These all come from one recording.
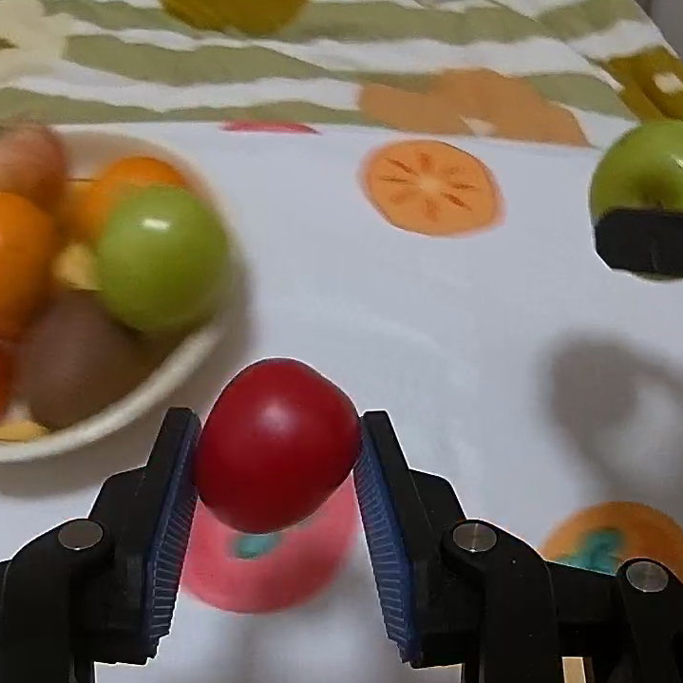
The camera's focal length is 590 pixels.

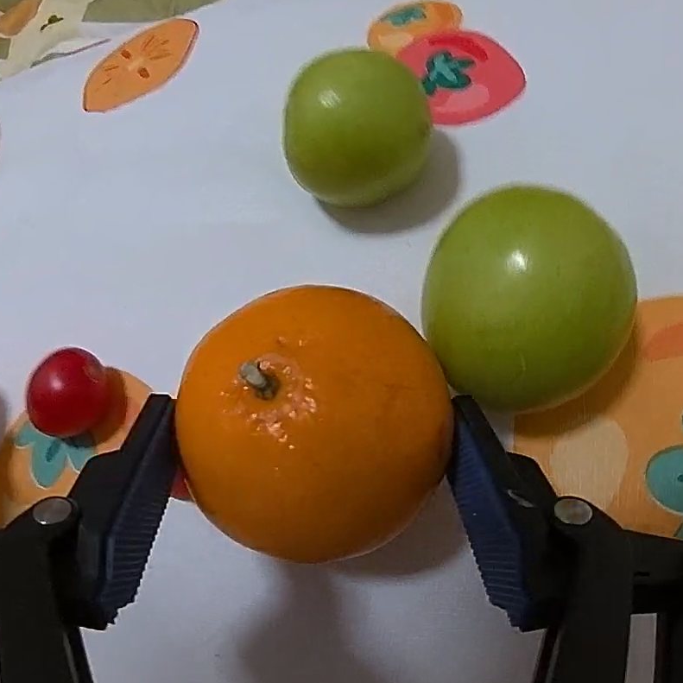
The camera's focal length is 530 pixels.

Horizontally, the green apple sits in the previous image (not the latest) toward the left.
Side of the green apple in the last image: right.
